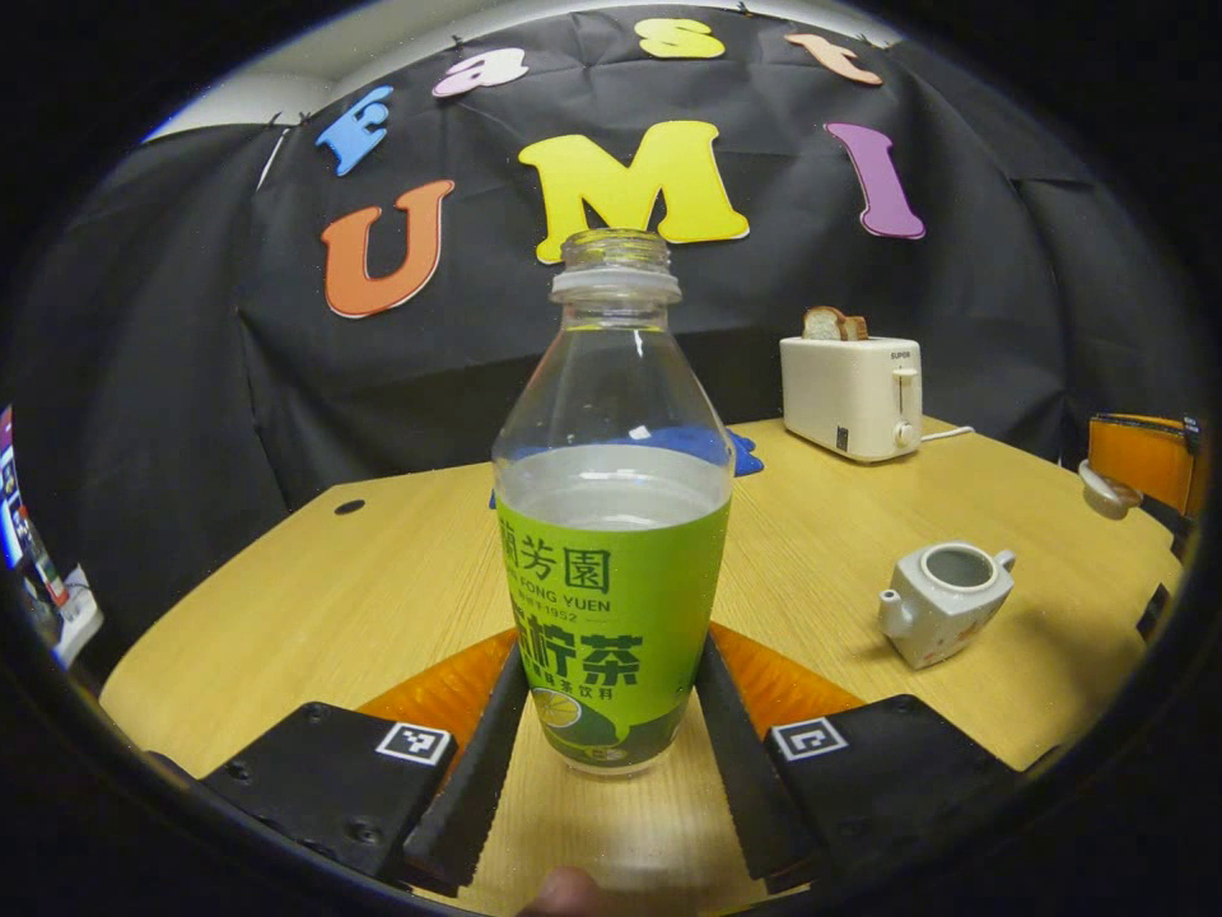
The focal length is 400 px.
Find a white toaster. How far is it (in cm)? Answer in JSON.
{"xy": [853, 380], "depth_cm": 37.1}
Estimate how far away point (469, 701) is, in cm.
8.7
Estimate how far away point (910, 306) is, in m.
0.508
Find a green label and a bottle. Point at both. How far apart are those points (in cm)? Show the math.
Green label: at (610, 587), depth ≈ 8.2 cm
Bottle: at (615, 456), depth ≈ 8.1 cm
Gap across the image ≈ 3.2 cm
Depth gap = 8.2 - 8.1 = 0.1 cm
Total distance = sqrt(gap across the image^2 + depth gap^2) = sqrt(3.2^2 + 0.1^2) = 3.2 cm
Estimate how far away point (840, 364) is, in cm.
38.5
